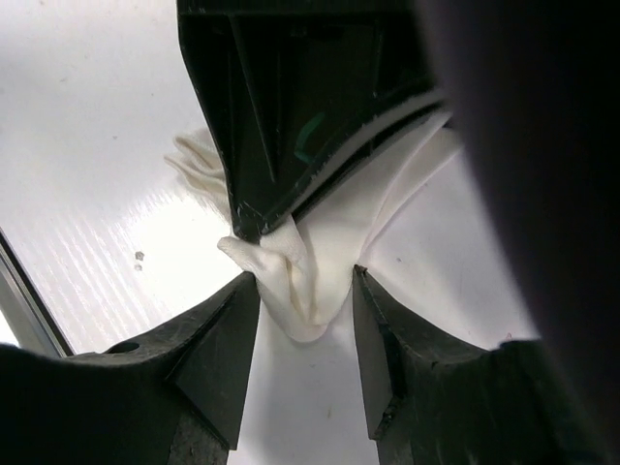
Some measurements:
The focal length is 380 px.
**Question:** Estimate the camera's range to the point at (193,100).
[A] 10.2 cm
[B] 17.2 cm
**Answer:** B

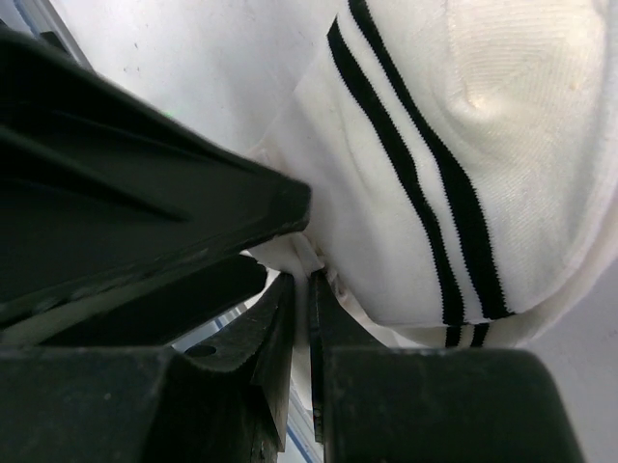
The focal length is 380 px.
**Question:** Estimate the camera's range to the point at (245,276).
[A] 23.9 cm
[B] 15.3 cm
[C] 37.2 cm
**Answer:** B

